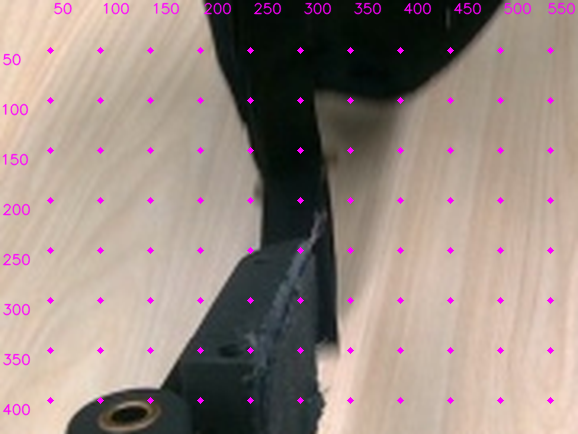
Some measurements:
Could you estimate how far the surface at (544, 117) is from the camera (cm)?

About 30.2 cm.

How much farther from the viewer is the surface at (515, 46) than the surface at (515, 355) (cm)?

About 9.1 cm further away.

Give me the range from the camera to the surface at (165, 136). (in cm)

About 32.8 cm.

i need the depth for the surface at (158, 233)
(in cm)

Roughly 29.6 cm from the viewpoint.

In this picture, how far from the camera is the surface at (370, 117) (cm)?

It's about 31.7 cm away.

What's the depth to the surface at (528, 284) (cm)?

The camera is 25.5 cm from the surface at (528, 284).

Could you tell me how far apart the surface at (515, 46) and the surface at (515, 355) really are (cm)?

Approximately 16.4 cm.

